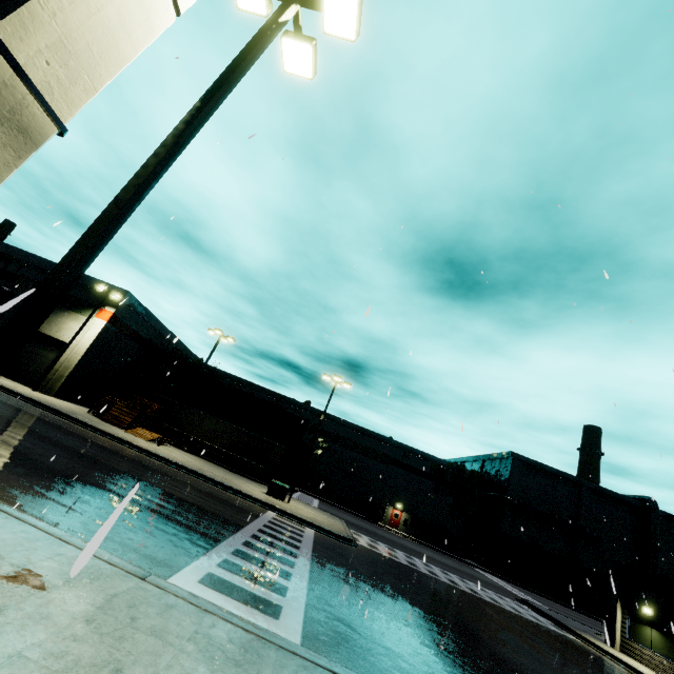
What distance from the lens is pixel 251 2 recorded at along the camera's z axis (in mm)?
6309

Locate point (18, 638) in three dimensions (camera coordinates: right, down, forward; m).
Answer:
(-3.33, 3.16, 3.53)

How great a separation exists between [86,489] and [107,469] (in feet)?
12.7

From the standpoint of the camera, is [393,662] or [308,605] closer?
[393,662]

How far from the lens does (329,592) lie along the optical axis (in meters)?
9.97

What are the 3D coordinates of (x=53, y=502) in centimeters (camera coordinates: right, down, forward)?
(-674, 394, 801)

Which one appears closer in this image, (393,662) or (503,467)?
(393,662)

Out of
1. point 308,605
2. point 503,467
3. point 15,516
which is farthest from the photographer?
point 503,467

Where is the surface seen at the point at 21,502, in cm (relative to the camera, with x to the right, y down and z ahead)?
(-684, 360, 731)

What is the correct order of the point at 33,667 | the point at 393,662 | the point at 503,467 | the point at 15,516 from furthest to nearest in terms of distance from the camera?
the point at 503,467 → the point at 393,662 → the point at 15,516 → the point at 33,667

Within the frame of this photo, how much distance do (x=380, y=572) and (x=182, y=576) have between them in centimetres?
1182

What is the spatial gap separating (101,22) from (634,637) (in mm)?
34384

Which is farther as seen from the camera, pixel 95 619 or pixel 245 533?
pixel 245 533

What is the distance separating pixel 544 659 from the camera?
41.7 feet

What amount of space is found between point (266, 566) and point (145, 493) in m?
5.47

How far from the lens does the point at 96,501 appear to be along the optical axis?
30.4 feet

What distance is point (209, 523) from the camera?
38.6ft

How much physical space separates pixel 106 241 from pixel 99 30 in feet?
7.76

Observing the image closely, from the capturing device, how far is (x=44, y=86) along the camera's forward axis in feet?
11.6

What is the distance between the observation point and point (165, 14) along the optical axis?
4535mm

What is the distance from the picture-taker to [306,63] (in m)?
6.89

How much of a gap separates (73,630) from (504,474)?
2239 inches

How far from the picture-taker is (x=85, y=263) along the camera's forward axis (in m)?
3.86
